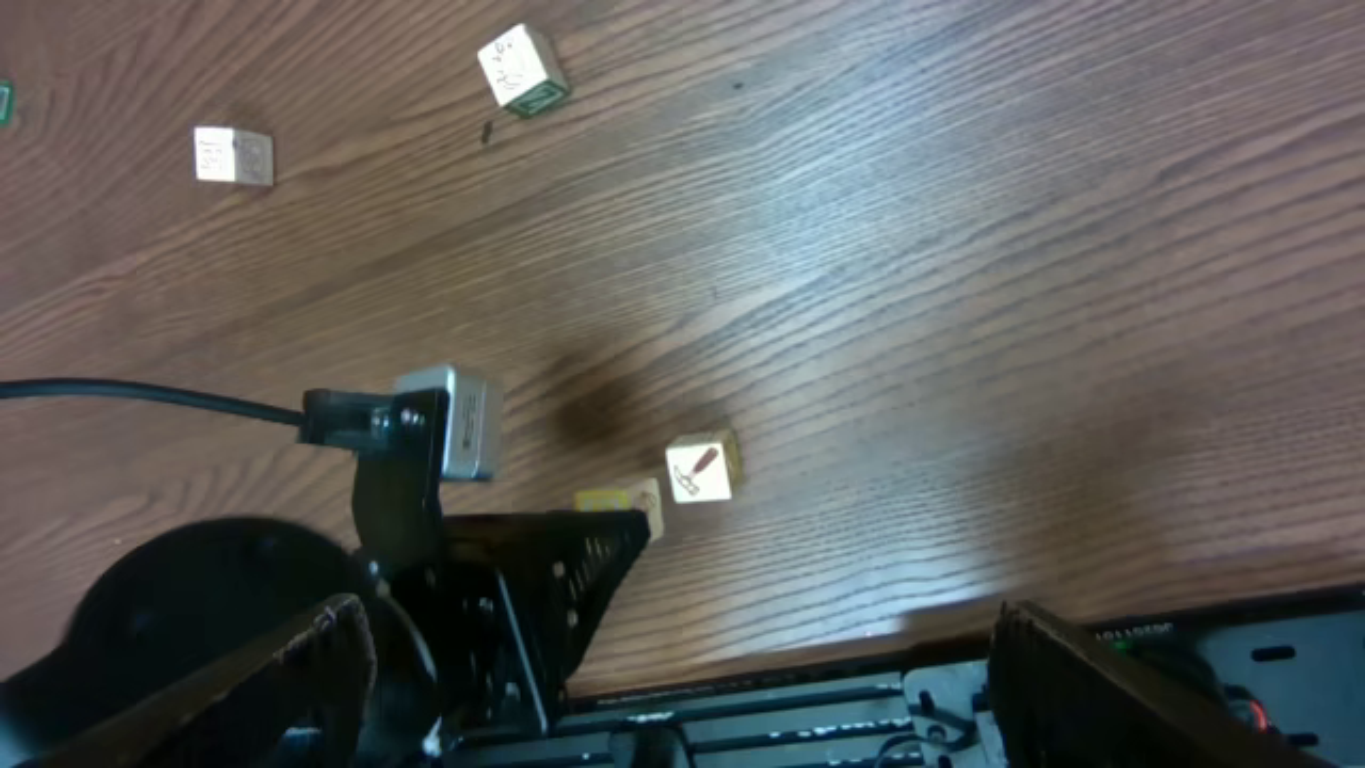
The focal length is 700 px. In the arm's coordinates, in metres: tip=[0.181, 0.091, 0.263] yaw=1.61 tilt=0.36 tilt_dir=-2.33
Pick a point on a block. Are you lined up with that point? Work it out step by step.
Block: pixel (527, 84)
Going straight down, the gripper lands at: (815, 360)
Gap right in the picture ≈ -0.145 m
Gap up in the picture ≈ 0.137 m
Picture right, in the arm's axes = (cos(yaw), sin(yaw)) = (cos(1.61), sin(1.61)) = (-0.039, 0.999)
Picture up, in the arm's axes = (-sin(yaw), cos(yaw)) = (-0.999, -0.039)
Move = gap right × picture right + gap up × picture up = -0.145 × (-0.039, 0.999) + 0.137 × (-0.999, -0.039) = (-0.131, -0.150) m
Target = tip + move = (0.181, 0.091) + (-0.131, -0.150) = (0.050, -0.059) m
Length of the move = √((-0.131)² + (-0.150)²) = 0.199 m
Lined up (within 0.02 m)? 0.199 ≥ 0.02, so no
